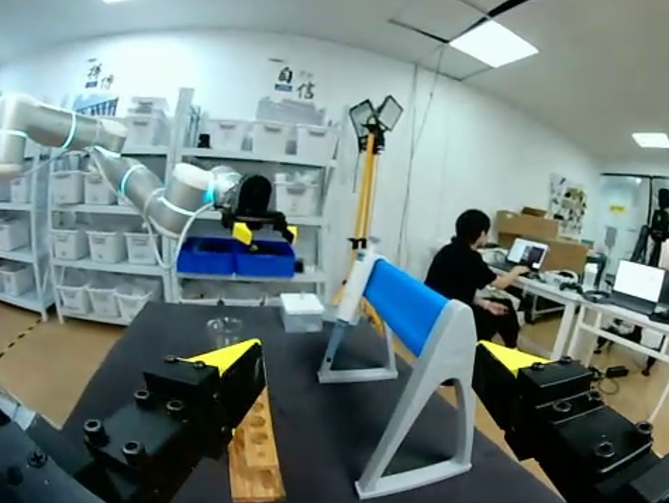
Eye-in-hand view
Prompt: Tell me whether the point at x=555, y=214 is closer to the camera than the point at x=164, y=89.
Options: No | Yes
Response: No

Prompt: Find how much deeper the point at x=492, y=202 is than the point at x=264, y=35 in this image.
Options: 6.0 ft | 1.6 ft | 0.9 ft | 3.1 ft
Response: 3.1 ft

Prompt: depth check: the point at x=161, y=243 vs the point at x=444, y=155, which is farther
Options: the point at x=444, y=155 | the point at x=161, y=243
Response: the point at x=444, y=155

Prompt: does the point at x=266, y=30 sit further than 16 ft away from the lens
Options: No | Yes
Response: No

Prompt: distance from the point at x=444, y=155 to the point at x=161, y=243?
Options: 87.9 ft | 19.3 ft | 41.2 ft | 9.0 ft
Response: 9.0 ft

